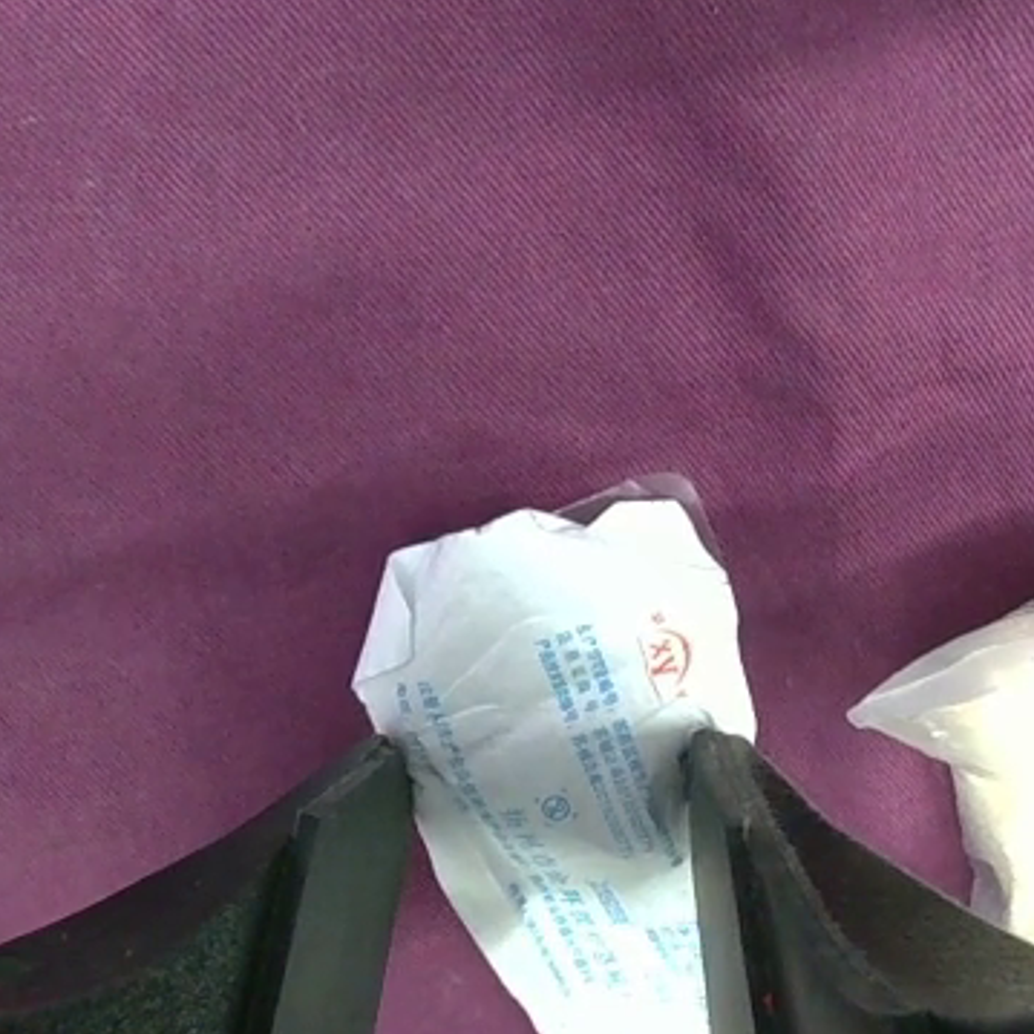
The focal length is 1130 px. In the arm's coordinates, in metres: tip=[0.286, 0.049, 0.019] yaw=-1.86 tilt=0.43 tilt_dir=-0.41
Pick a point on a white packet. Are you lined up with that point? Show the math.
White packet: at (548, 658)
Going straight down, the gripper lands at: (546, 757)
Offset right in the image ≈ 0.000 m
Offset up in the image ≈ 0.020 m
Image right, in the arm's axes = (cos(yaw), sin(yaw)) = (cos(-1.86), sin(-1.86)) = (-0.285, -0.958)
Image up, in the arm's axes = (-sin(yaw), cos(yaw)) = (0.958, -0.285)
Move = offset right · image right + offset up · image up = 0.000 · (-0.285, -0.958) + 0.020 · (0.958, -0.285) = (0.019, -0.006) m
Goal = tip + move = (0.286, 0.049) + (0.019, -0.006) = (0.305, 0.043) m
Length of the move = √(0.019² + (-0.006)²) = 0.01992 m
Lined up (within 0.02 m)? 0.01992 < 0.02, so yes
